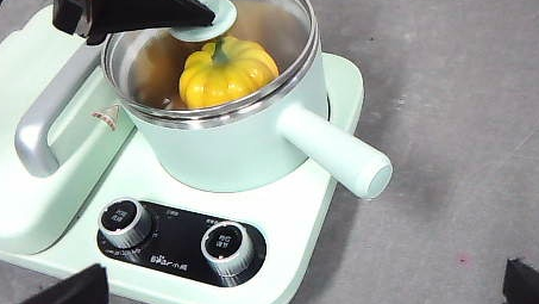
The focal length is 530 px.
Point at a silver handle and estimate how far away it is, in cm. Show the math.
Pixel: (37, 156)
Endpoints: (28, 171), (73, 55)
Size in the image = sqrt((73 - 28)^2 + (171 - 55)^2) = 124 px
True size: about 9.8 cm
Depth = focal length * true size / size in the image = 530 * 9.8 / 124 = 41.9 cm
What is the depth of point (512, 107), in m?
0.497
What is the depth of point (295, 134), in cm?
37.1
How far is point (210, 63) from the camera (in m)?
0.429
